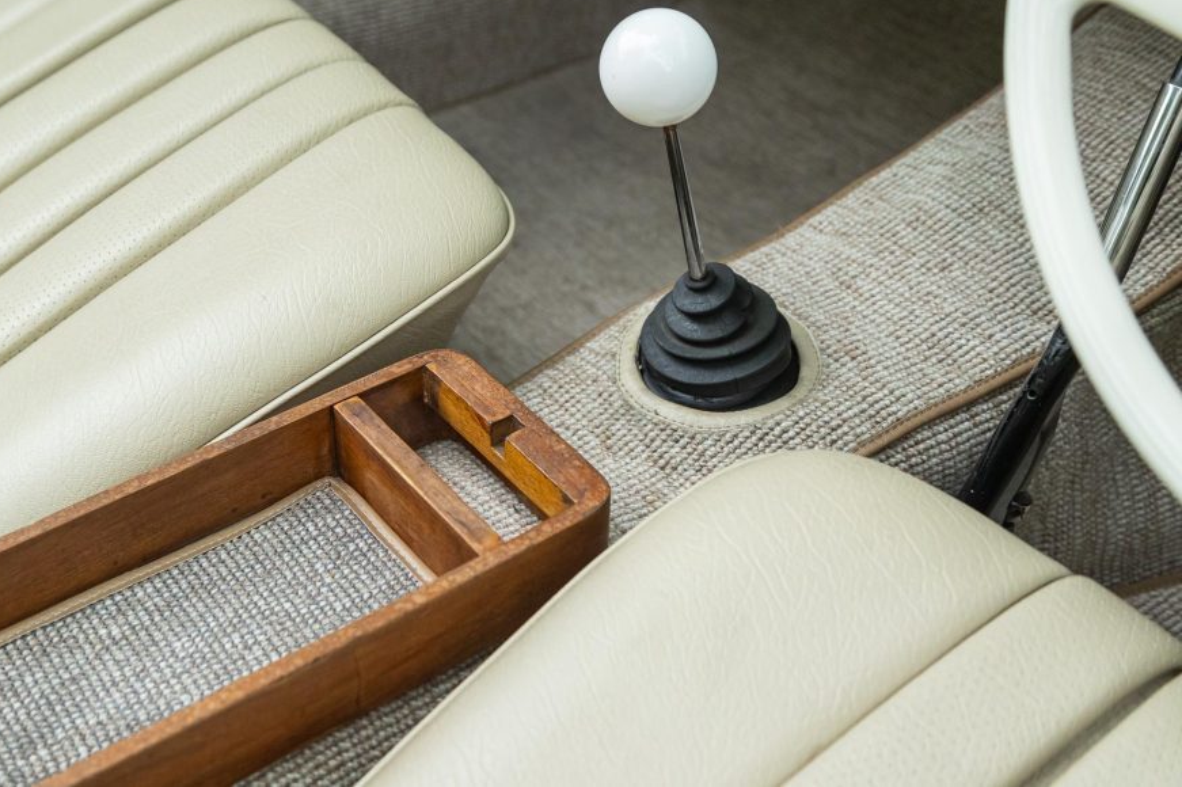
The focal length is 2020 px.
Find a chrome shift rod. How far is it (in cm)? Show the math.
Location: (684, 204)
Edge pixels: (669, 125), (699, 280)
Apparent span = √((699 - 669)² + (280 - 125)²) = 158 px
Real span ≈ 7.1 cm
Distance from the camera = focal length · real span / apparent span = 2020 · 7.1 / 158 = 90.8 cm
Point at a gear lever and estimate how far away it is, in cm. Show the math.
Location: (710, 299)
Edge pixels: (646, 10), (732, 409)
Apparent span = √((732 - 646)² + (409 - 10)²) = 408 px
Real span ≈ 19.0 cm
Distance from the camera = focal length · real span / apparent span = 2020 · 19.0 / 408 = 94.1 cm
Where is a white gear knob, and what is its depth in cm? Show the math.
Location: (658, 68)
Edge pixels: (616, 107), (699, 23)
Apparent span = √((699 - 616)² + (107 - 23)²) = 118 px
Real span ≈ 4.8 cm
Distance from the camera = focal length · real span / apparent span = 2020 · 4.8 / 118 = 82.2 cm
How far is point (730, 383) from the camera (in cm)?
93.8
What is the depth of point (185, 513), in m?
0.82
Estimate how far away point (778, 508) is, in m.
0.78
